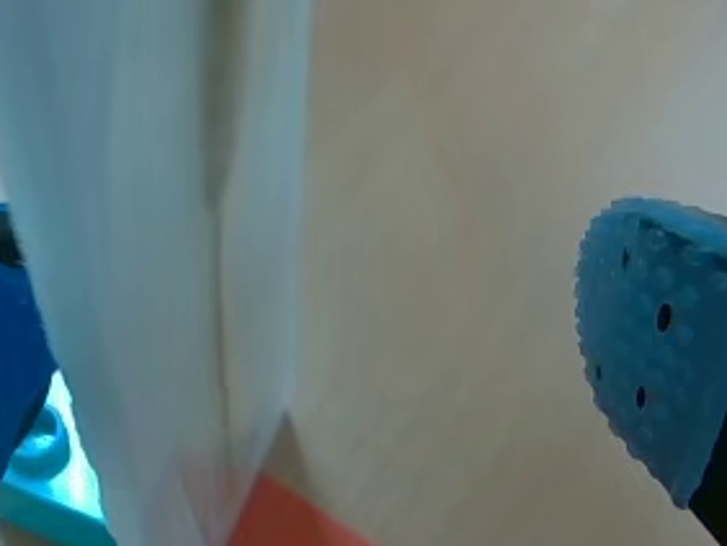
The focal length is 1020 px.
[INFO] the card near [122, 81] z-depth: 7.7 cm
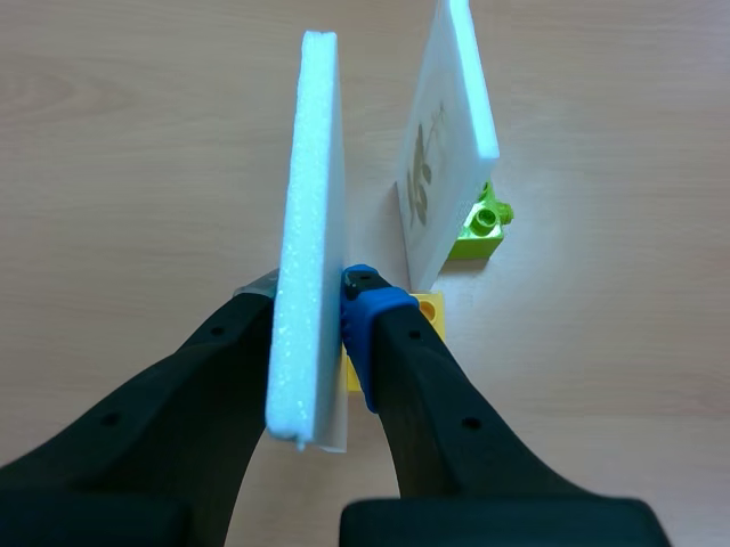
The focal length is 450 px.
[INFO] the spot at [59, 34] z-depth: 24.9 cm
